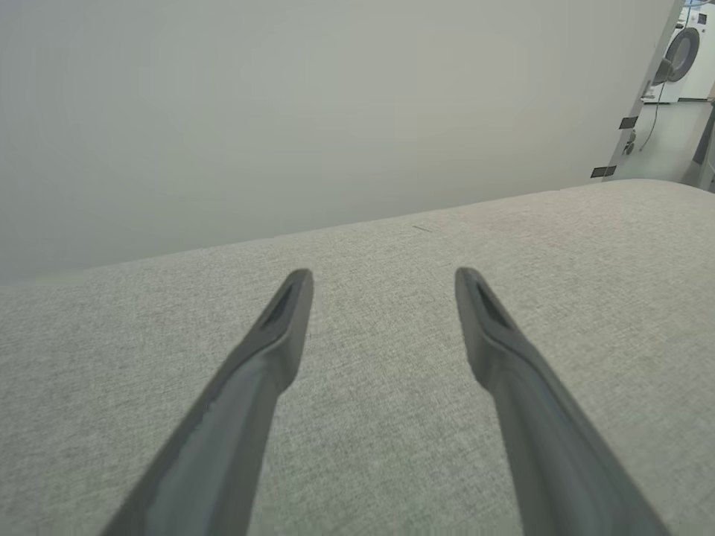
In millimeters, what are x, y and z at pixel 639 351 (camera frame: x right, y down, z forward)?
(143, 43, 178)

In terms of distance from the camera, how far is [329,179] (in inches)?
19.21

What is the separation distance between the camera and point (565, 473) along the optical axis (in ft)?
0.189

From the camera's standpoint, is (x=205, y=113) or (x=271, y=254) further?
(x=205, y=113)

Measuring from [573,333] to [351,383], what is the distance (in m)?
0.121

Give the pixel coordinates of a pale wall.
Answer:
(265, 112)

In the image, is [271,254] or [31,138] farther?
[31,138]

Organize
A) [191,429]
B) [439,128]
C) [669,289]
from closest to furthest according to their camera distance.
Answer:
1. [191,429]
2. [669,289]
3. [439,128]

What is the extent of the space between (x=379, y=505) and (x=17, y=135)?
0.467 meters

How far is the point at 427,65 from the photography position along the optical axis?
44.1 cm

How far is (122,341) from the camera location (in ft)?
0.575

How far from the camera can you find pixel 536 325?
19.1cm

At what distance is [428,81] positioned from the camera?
453 mm

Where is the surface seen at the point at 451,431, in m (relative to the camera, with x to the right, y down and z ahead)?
(0.036, 0.063, 0.140)

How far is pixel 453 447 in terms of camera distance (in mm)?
135

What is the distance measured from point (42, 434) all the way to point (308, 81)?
395 millimetres

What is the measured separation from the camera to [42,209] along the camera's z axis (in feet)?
1.308

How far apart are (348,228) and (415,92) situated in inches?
10.31
